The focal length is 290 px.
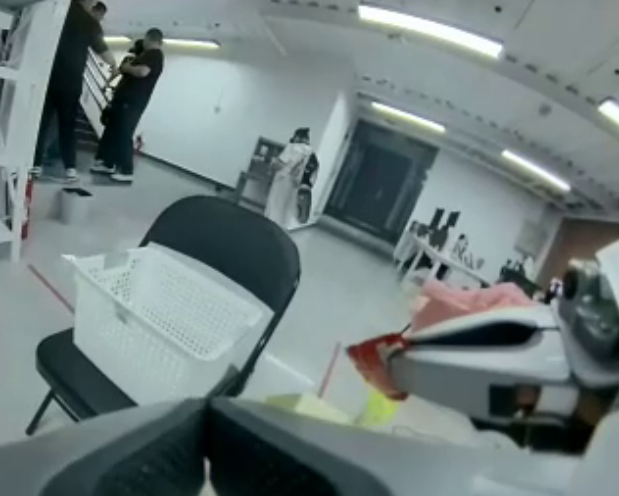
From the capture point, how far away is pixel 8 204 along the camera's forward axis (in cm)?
113.3

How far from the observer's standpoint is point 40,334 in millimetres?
825

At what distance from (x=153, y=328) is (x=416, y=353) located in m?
0.381

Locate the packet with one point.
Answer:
(380, 363)

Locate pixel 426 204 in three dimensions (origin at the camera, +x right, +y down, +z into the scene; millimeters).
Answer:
(2329, -837, 6080)

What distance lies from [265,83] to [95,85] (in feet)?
9.601

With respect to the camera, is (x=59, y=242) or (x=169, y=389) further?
(x=59, y=242)

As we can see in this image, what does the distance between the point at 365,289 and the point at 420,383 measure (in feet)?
11.467

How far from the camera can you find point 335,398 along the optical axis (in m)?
1.474

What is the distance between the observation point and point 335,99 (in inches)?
167.97

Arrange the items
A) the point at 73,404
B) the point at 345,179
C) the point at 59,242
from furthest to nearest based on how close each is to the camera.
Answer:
the point at 345,179 → the point at 59,242 → the point at 73,404

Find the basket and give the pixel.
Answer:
[155,320]

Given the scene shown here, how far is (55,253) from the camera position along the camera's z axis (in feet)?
4.400

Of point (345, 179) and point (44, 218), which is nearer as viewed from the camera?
point (44, 218)

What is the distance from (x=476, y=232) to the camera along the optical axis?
5.938 metres

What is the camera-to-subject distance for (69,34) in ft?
4.593

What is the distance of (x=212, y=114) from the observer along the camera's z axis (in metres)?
4.614

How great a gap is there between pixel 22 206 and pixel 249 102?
13.458 feet

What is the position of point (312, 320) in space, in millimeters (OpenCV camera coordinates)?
(34, 533, 2208)
